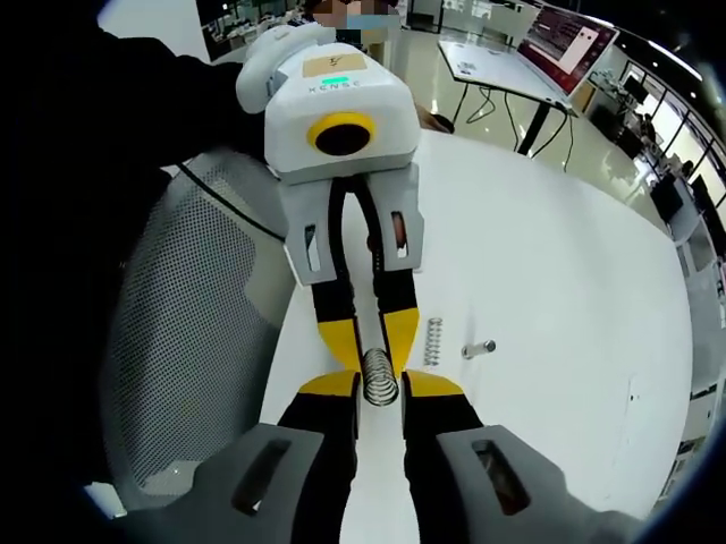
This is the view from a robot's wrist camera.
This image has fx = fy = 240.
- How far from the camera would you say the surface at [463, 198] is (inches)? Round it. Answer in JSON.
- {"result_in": 13}
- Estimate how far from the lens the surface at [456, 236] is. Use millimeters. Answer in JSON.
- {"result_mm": 311}
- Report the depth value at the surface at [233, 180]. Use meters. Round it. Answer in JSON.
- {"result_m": 0.21}
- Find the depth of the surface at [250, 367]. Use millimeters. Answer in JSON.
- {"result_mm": 251}
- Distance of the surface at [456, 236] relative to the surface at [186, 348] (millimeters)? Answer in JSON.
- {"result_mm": 350}
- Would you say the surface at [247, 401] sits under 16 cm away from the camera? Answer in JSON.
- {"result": false}
